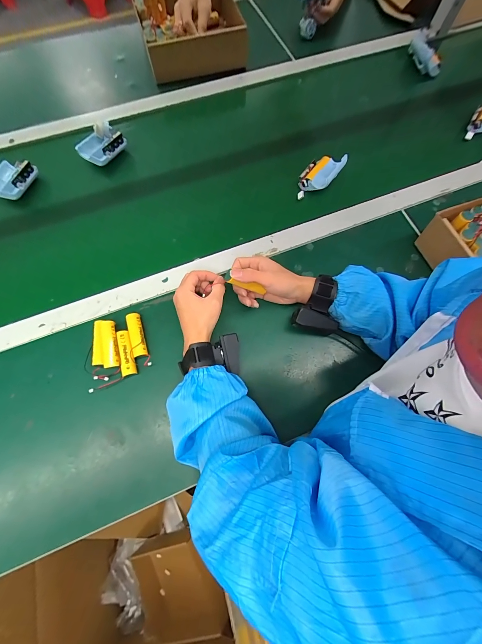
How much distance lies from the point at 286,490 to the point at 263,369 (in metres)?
0.212

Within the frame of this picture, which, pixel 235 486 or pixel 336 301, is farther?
pixel 336 301

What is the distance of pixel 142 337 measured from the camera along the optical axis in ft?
1.374

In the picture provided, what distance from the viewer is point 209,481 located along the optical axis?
29.6cm

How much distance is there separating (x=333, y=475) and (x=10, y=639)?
73.4 cm

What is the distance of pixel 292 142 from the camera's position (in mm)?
595

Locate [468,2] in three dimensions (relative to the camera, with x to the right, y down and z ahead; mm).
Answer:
(585, -819, 674)

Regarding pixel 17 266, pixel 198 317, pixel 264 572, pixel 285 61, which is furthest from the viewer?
pixel 285 61

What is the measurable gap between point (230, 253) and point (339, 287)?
0.203 metres

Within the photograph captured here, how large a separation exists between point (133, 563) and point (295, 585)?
938 mm

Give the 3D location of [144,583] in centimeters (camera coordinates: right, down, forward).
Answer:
(-29.9, 80.4, 80.9)

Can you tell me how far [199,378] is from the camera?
353 millimetres

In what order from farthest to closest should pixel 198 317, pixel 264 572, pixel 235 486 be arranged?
pixel 198 317, pixel 235 486, pixel 264 572

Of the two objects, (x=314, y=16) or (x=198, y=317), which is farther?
(x=314, y=16)

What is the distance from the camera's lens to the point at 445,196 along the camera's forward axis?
0.539 m

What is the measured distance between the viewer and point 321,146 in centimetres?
60.6

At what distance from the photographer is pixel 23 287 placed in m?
0.482

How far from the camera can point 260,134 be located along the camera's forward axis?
723 mm

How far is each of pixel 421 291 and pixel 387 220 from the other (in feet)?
0.689

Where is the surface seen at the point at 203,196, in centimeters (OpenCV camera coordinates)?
(-7.8, -26.2, 54.8)

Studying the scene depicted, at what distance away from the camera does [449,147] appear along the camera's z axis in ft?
1.986

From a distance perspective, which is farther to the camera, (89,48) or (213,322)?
(89,48)

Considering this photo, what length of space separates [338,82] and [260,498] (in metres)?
0.963
